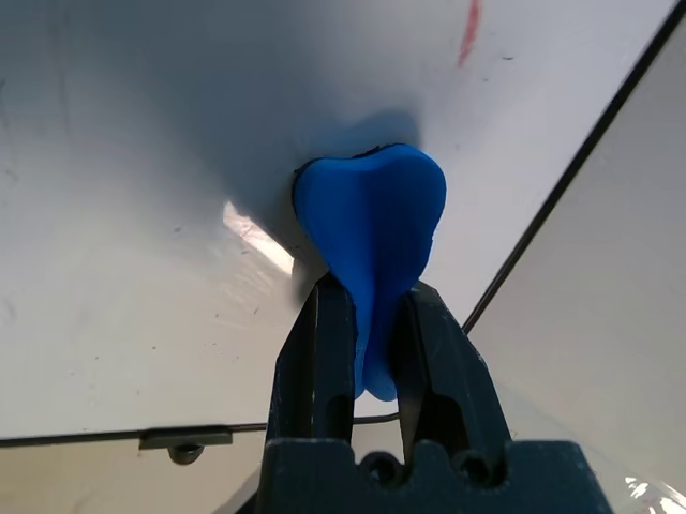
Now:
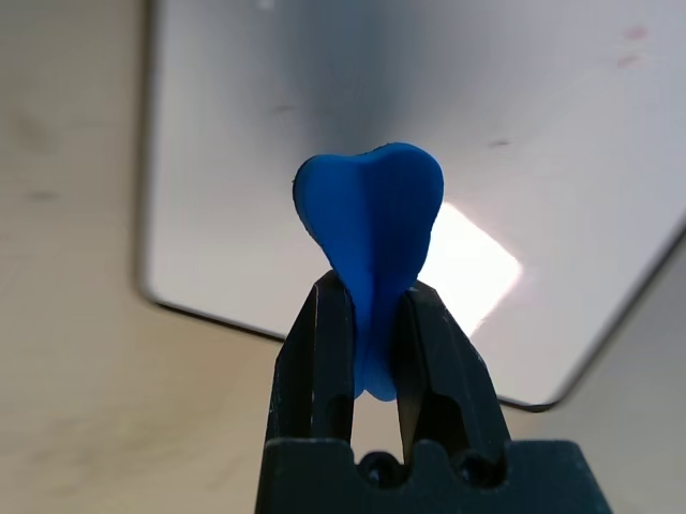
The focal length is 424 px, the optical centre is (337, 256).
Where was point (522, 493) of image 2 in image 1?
on the gripper
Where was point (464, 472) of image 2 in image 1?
on the gripper
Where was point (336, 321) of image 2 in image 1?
on the gripper
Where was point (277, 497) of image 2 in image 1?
on the gripper
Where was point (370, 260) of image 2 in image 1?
moved
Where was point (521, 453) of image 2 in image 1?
on the gripper
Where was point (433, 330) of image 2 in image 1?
on the gripper
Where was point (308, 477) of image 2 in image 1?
on the gripper
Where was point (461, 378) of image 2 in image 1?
on the gripper
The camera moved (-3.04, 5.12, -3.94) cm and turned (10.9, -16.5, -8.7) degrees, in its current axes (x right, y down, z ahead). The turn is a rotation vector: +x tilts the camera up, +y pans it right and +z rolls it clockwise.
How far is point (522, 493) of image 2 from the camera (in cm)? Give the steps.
Same point in image 1: it moves with the camera, so can't triangulate
Depth: about 6.2 cm
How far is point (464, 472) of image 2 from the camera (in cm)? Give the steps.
Same point in image 1: it moves with the camera, so can't triangulate
Depth: about 6.5 cm
